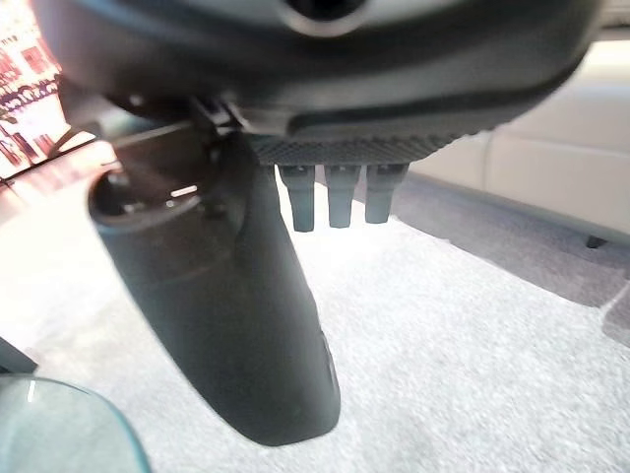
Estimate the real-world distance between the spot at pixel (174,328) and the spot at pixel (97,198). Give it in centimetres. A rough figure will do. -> Just about 3 centimetres.
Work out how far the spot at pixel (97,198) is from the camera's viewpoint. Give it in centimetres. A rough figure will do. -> Its depth is about 5 centimetres.
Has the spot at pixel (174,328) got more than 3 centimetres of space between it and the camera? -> Yes
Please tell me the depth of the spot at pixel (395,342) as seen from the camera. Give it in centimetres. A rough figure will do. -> Roughly 54 centimetres.
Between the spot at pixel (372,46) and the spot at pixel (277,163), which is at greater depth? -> The spot at pixel (277,163) lies farther out.
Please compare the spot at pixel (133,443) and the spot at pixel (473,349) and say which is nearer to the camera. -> Looks like the spot at pixel (133,443).
